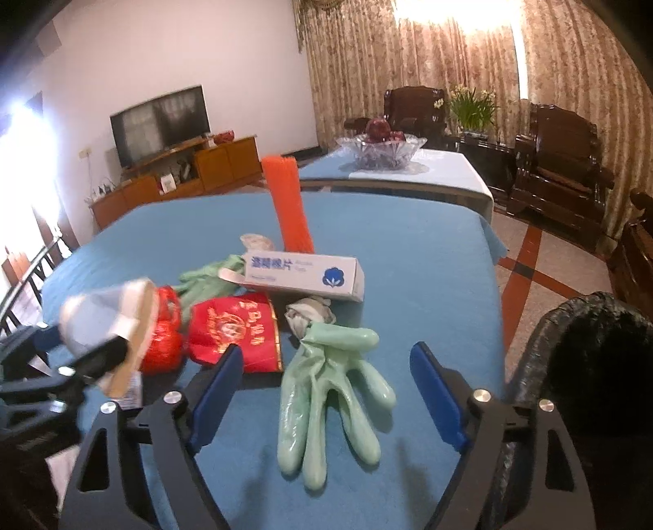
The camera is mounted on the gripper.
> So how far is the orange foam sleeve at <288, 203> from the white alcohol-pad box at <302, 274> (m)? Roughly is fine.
0.10
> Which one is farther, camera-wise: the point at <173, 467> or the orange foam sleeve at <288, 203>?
orange foam sleeve at <288, 203>
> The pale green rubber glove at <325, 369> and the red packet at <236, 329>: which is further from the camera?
red packet
